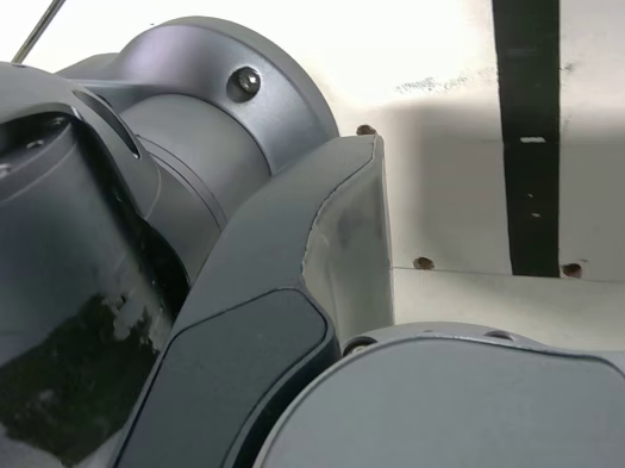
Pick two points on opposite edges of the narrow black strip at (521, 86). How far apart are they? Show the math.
Actual size ≈ 2.0 cm
Endpoints: (498, 87), (559, 86)
Apparent size = √((559 − 498)² + (87 − 86)²) = 61 px
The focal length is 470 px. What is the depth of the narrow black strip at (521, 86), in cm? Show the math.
Distance from the camera = focal length × actual size / apparent size = 470 × 2.0 / 61 = 15.4 cm
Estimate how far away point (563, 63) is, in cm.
14.9
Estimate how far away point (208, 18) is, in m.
0.173
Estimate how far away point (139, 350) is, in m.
0.121
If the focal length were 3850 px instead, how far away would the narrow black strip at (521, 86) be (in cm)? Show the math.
Distance from the camera = focal length × actual size / apparent size = 3850 × 2.0 / 61 = 126.2 cm
